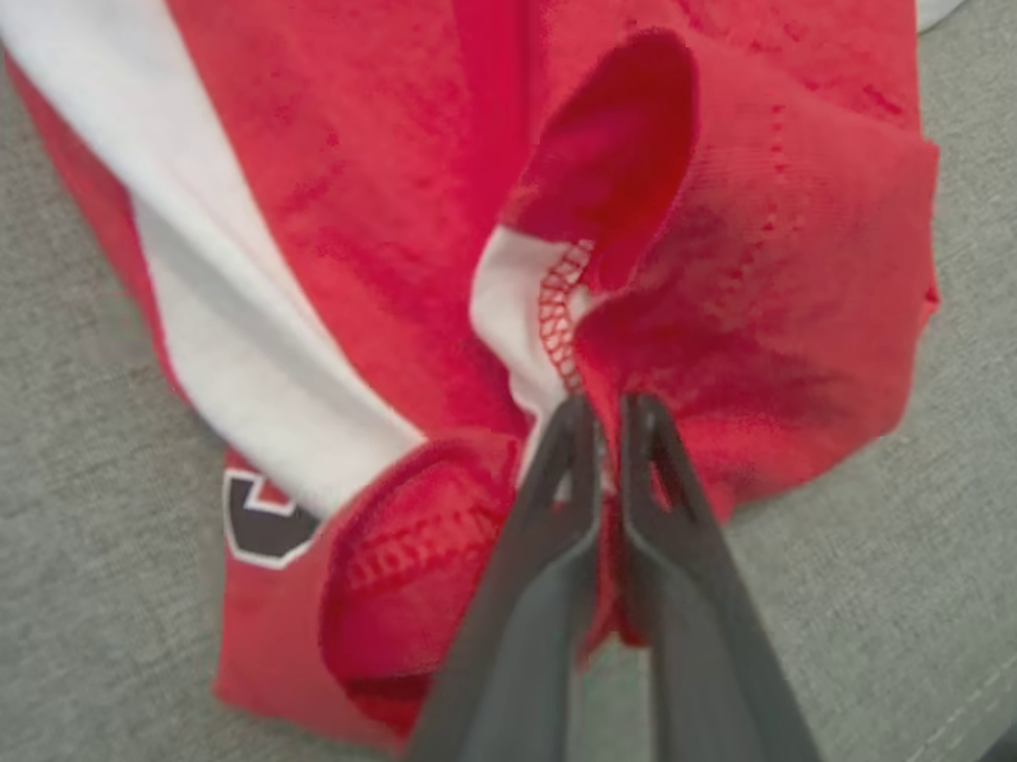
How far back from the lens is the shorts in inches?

4.4

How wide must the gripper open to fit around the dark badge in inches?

0.5

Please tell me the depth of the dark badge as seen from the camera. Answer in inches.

4.0

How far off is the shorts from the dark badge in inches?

2.6

